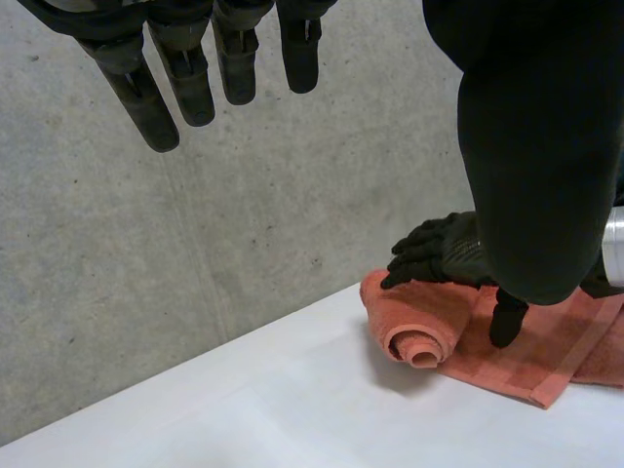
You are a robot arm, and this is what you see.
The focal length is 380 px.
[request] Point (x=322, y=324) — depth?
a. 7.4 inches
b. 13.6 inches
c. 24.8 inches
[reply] c.
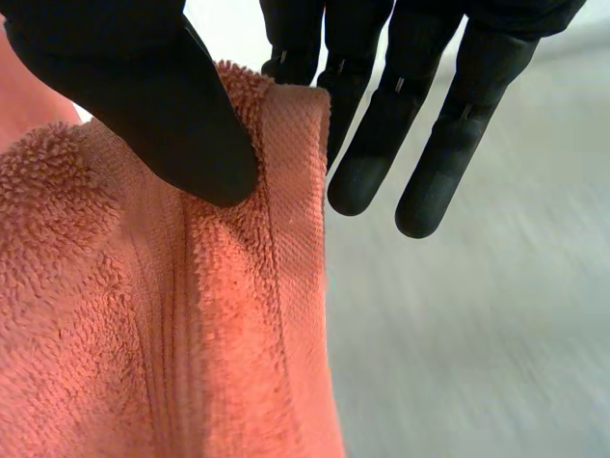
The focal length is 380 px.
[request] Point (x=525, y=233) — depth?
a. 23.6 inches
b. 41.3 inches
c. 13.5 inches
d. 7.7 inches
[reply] a.
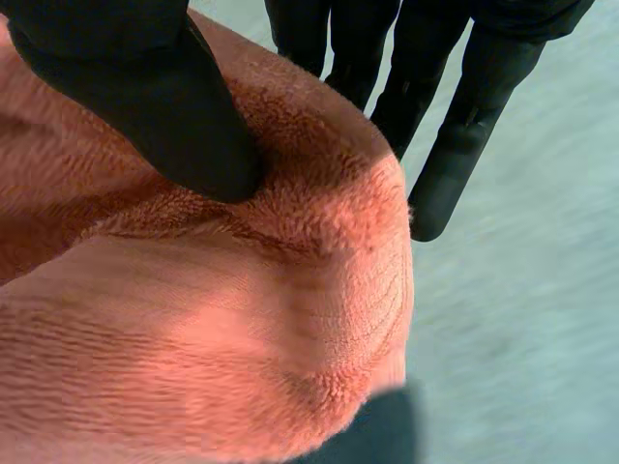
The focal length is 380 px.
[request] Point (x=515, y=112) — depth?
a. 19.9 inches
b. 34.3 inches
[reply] a.
